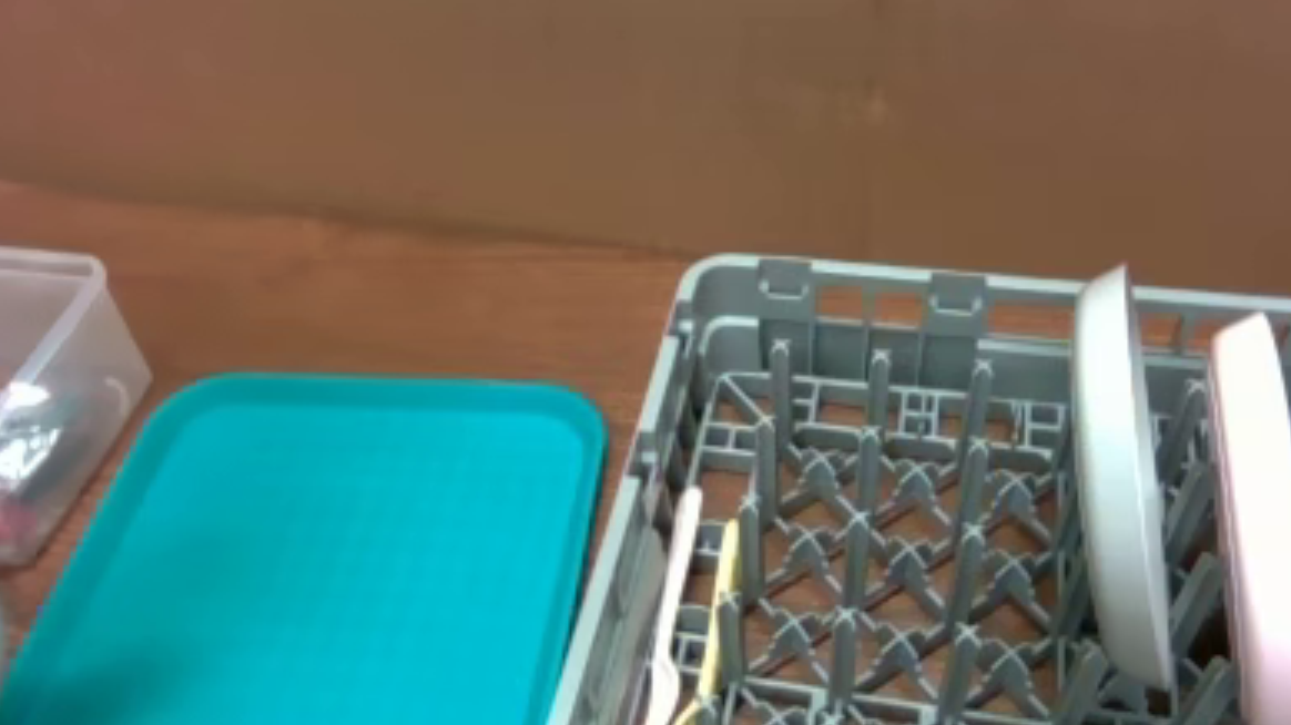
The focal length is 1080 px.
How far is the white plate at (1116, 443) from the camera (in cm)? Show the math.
True size ≈ 15.8 cm
Edges: (1094, 281), (1141, 680)
Apparent size = √((1141 - 1094)² + (680 - 281)²) = 402 px
Distance from the camera = focal length × true size / apparent size = 1080 × 15.8 / 402 = 42.4 cm
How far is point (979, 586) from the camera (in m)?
0.572
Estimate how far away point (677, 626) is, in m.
0.559
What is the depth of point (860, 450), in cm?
57.8
